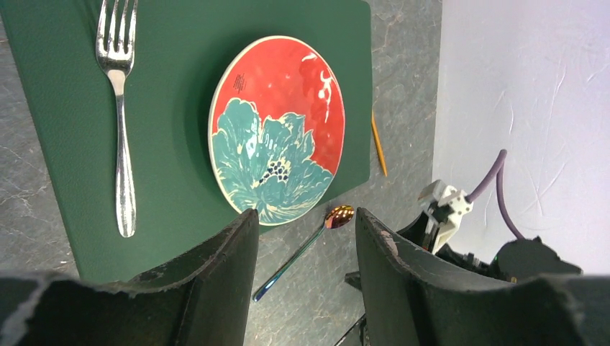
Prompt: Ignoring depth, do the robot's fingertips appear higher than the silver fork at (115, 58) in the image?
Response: No.

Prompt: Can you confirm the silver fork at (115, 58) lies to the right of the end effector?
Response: No.

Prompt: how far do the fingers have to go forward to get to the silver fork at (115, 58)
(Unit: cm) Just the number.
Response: 14.4

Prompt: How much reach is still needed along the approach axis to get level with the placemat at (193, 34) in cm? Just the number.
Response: 20.4

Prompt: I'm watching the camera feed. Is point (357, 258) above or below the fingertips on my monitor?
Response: Below.

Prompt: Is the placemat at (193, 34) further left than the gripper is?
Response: Yes.

